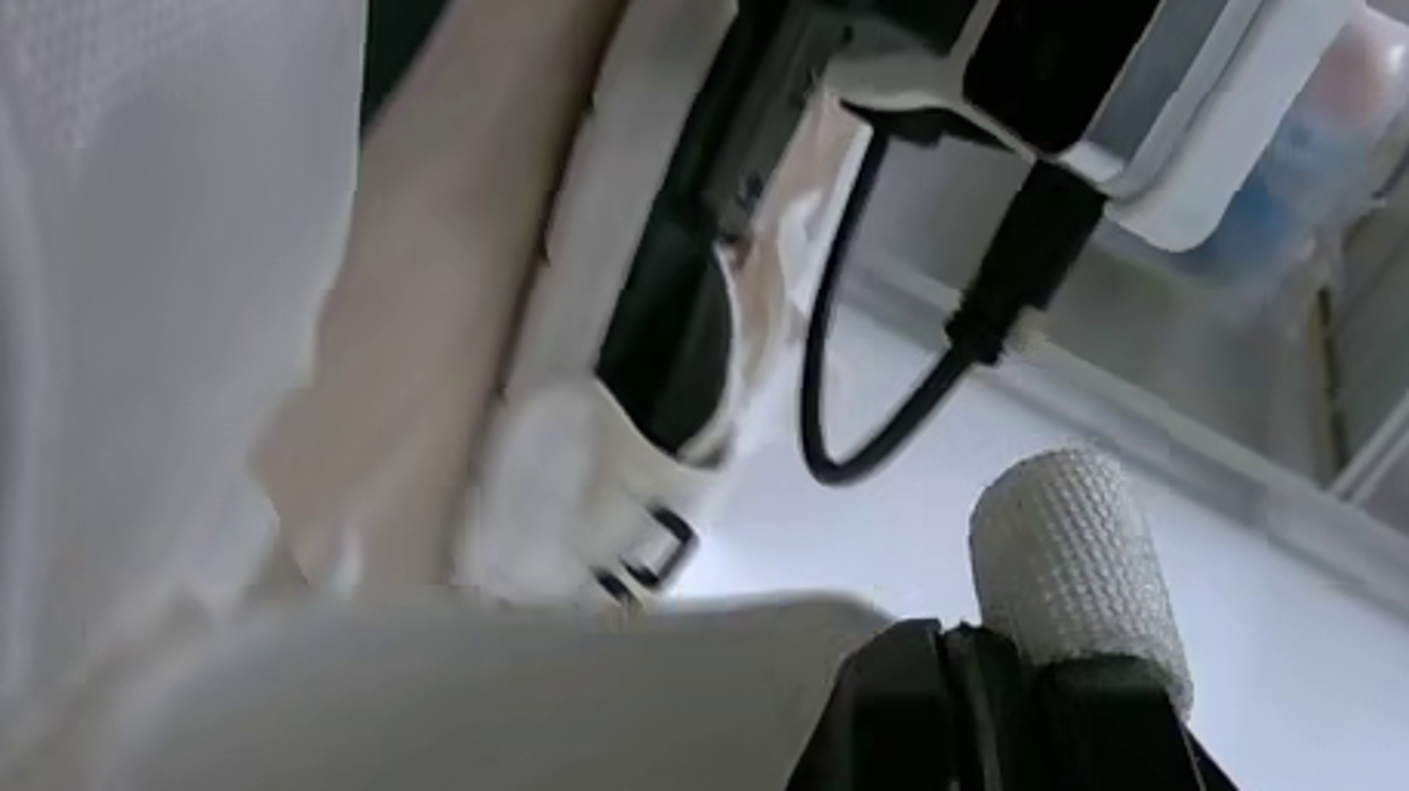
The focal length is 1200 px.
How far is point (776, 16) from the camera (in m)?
0.191
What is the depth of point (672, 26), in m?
0.277
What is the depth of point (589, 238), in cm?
31.0
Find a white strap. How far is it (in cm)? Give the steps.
Position in the image: (1084, 564)
Edges: (983, 622), (1161, 573)
Span in pixels = sqrt((1161 - 983)**2 + (622 - 573)**2) = 185 px
Actual span ~ 1.4 cm
Depth = focal length * actual span / span in pixels = 1200 * 1.4 / 185 = 9.1 cm
